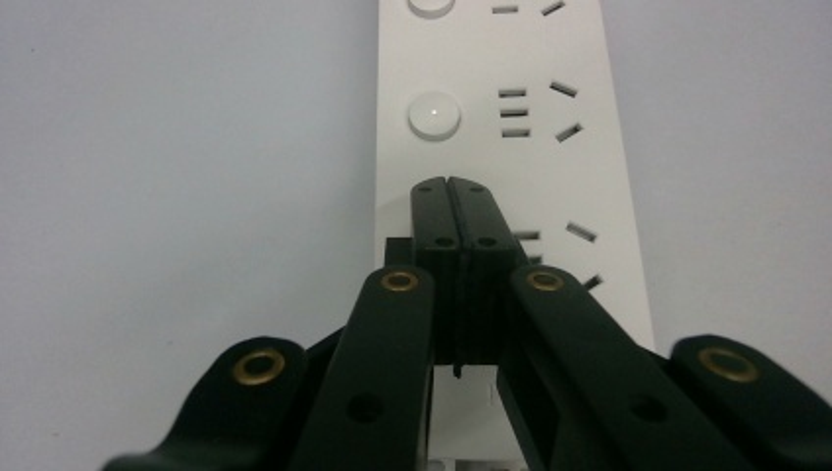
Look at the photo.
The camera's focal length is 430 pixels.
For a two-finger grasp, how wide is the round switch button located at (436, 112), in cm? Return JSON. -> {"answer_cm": 1.5}
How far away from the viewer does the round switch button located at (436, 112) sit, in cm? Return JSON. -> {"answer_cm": 12.1}
